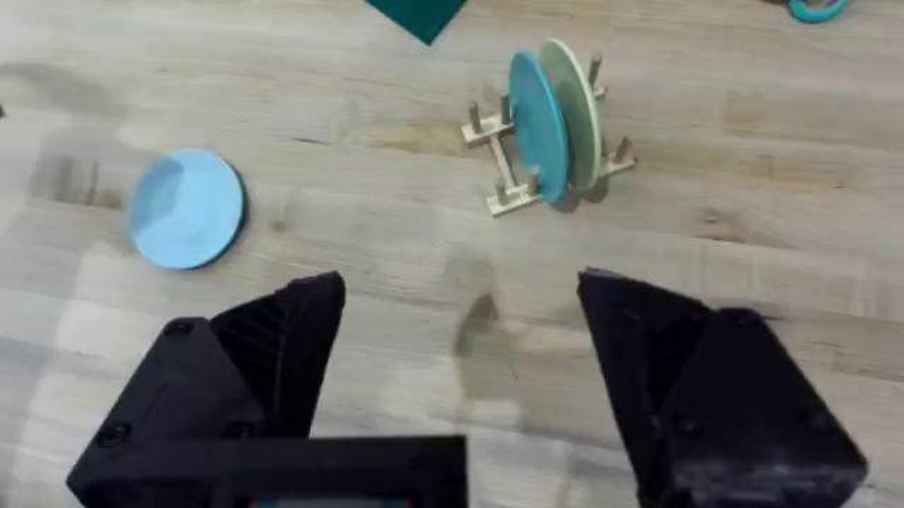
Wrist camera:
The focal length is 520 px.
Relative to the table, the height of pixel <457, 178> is 0.0 cm.
